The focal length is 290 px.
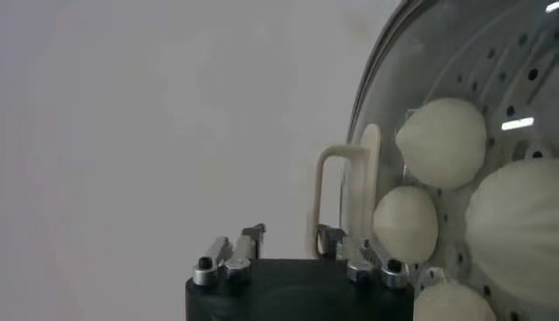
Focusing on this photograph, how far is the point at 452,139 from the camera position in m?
0.211

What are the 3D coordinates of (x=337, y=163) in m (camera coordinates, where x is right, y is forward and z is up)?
(0.111, 0.566, -0.004)

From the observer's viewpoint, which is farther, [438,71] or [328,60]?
[328,60]

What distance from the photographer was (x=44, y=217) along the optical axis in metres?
0.541

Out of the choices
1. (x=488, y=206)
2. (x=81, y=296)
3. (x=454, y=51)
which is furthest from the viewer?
(x=81, y=296)

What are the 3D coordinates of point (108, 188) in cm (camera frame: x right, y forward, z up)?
(-33.0, 54.7, -5.2)

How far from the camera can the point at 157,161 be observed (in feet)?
1.817

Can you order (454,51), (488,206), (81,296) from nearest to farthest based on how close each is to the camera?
(488,206) → (454,51) → (81,296)

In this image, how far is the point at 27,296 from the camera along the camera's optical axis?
0.527 meters

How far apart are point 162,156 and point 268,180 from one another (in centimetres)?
21.0

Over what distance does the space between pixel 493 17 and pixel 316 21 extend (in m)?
0.413

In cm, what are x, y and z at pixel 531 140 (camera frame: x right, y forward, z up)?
(16.2, 18.4, 1.3)

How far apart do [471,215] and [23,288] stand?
2.363ft

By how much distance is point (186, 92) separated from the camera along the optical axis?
0.558 meters

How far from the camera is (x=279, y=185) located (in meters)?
0.558

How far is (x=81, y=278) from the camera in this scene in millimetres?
532

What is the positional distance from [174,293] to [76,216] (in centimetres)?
23.8

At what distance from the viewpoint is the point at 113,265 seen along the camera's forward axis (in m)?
0.536

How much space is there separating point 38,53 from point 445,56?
70.4 centimetres

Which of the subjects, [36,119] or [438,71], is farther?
[36,119]

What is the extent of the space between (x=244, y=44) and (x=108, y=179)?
37.1cm

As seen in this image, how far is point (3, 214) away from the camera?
539 mm
